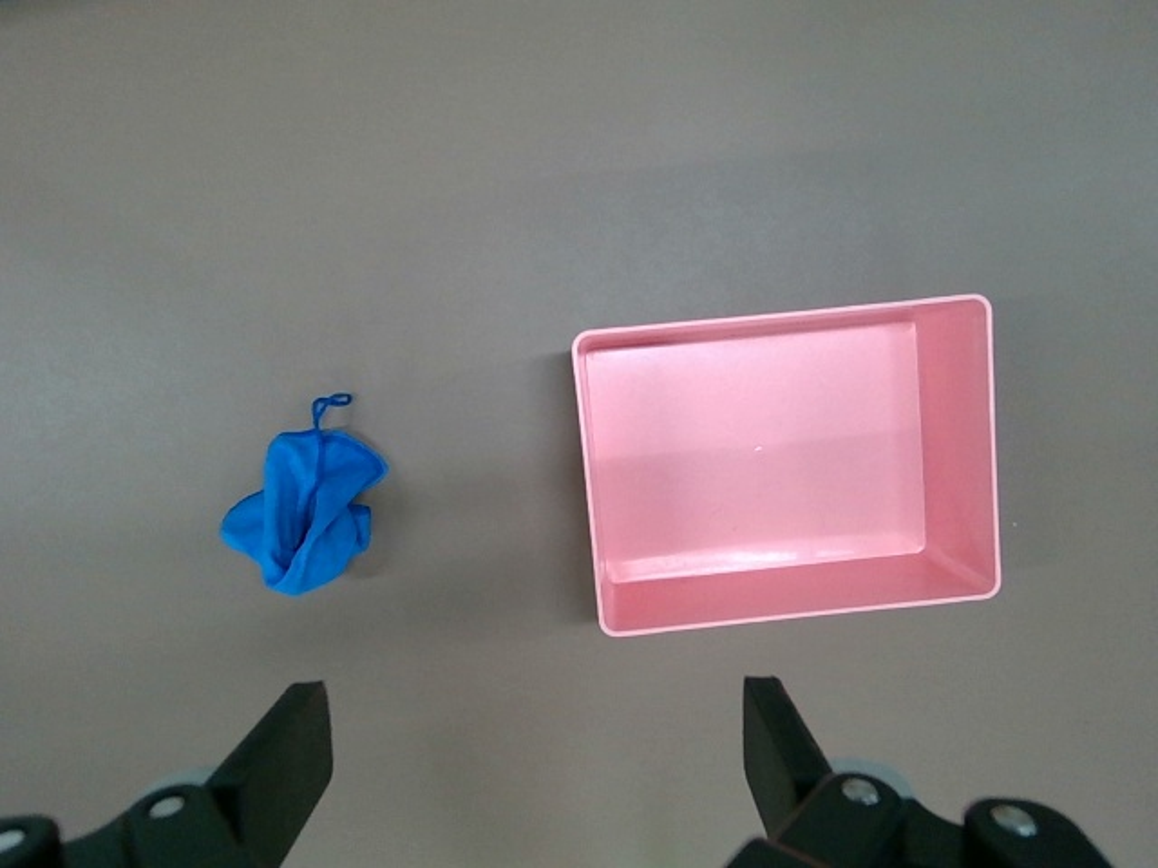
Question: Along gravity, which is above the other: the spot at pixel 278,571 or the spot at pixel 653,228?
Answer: The spot at pixel 278,571.

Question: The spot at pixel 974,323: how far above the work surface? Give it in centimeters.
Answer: 7.7 cm.

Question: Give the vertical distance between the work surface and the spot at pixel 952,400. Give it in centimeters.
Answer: 4.4 cm.

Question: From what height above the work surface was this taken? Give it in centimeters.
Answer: 62.5 cm.

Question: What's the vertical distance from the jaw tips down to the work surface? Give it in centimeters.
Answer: 46.9 cm.

